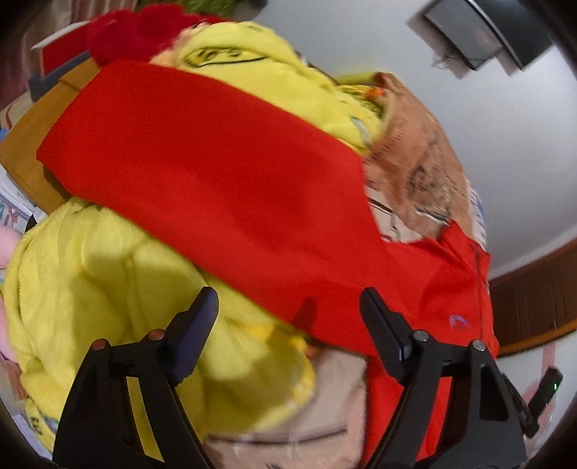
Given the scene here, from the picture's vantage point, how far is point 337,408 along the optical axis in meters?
0.166

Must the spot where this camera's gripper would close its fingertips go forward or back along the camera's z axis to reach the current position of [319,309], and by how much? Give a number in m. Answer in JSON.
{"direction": "forward", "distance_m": 0.027}

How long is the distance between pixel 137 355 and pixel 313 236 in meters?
0.141

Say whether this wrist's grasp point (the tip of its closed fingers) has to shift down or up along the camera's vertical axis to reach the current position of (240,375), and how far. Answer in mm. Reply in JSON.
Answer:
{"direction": "down", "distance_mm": 49}

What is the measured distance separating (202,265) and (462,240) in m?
0.489

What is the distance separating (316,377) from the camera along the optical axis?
0.183m

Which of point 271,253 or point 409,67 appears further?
point 409,67

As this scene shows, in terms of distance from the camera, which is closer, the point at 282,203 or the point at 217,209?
the point at 217,209

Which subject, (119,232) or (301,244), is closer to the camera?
(119,232)

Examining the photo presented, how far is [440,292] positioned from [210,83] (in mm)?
435

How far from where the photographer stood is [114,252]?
10.0 centimetres

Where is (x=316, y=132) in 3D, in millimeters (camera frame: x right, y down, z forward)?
(25, -86, 177)

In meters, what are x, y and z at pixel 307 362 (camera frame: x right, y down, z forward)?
(0.016, 0.103, 0.155)

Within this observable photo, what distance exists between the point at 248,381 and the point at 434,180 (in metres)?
0.482

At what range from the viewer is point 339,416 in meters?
0.160

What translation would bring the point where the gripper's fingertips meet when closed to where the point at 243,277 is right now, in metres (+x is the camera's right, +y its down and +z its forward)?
(-0.027, -0.007, 0.005)

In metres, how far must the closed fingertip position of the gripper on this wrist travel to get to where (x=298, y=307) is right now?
0.029

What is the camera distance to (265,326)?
14.4cm

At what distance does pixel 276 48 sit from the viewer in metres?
0.183

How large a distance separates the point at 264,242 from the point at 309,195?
0.052 m

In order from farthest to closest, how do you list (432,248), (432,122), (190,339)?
(432,122), (432,248), (190,339)

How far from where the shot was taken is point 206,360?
10.4cm

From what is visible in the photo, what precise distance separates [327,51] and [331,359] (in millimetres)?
1306

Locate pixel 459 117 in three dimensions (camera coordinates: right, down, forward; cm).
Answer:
(97.7, -65.8, 84.2)

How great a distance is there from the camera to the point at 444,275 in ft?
1.138

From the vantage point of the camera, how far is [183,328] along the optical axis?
7.2 cm

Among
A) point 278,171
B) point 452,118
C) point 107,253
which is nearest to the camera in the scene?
point 107,253
